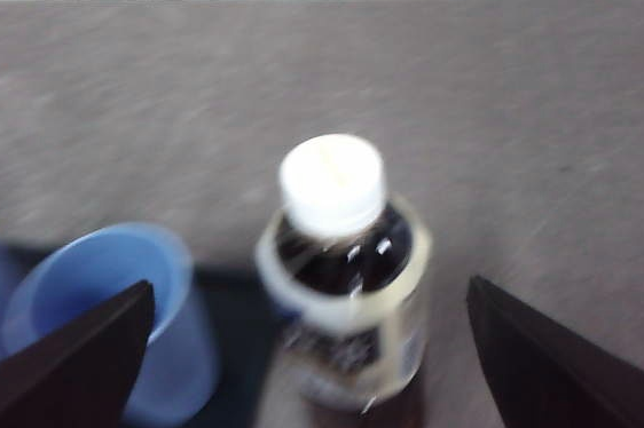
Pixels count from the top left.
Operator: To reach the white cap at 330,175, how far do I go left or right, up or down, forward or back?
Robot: 0.5 cm right, 1.6 cm up, 3.8 cm forward
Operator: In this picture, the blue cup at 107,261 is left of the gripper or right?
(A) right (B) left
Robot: B
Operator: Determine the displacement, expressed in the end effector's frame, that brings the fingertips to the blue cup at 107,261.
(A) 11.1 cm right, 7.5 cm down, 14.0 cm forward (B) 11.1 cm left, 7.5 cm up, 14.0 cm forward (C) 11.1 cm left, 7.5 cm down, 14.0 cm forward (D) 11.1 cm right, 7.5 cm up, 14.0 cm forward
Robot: C
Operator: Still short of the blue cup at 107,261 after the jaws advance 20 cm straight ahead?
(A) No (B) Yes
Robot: A
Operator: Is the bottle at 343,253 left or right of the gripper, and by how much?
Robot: 0.9 cm right
